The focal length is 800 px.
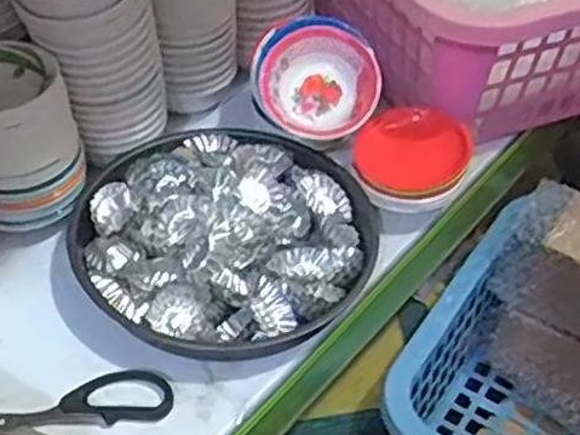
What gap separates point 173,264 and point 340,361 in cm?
20.9

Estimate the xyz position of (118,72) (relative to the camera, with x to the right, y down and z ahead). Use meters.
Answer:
(-0.125, -0.104, 0.588)

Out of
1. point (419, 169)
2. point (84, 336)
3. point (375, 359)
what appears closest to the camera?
point (84, 336)

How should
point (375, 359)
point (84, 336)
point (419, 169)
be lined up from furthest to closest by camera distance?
point (375, 359) → point (419, 169) → point (84, 336)

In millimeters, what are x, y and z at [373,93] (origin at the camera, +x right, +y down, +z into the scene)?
(61, -90, 603)

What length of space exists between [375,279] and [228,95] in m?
0.248

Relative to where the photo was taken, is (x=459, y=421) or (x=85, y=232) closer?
(x=85, y=232)

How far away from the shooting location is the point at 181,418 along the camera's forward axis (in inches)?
19.34

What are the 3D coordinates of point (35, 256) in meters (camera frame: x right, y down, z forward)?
(-0.190, 0.029, 0.588)

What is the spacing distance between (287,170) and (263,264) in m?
0.109

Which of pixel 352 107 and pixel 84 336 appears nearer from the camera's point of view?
pixel 84 336

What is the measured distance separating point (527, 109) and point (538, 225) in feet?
0.314

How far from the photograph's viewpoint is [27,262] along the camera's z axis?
58.5 centimetres

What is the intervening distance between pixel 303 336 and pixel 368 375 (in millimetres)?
176

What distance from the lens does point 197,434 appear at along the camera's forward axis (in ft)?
1.591

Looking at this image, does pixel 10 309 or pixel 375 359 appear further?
pixel 375 359

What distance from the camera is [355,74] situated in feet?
2.020

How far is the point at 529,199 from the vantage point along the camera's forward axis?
704mm

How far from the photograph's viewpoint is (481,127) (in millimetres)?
671

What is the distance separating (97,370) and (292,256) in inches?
6.20

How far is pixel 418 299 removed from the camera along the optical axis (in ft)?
2.431

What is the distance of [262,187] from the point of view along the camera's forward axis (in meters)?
0.591

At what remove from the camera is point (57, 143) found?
1.837 feet
